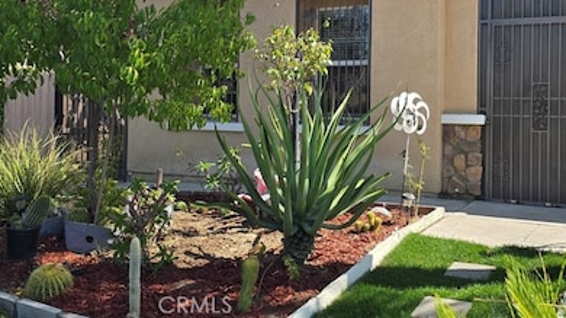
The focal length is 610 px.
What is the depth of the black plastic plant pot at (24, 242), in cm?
527.7
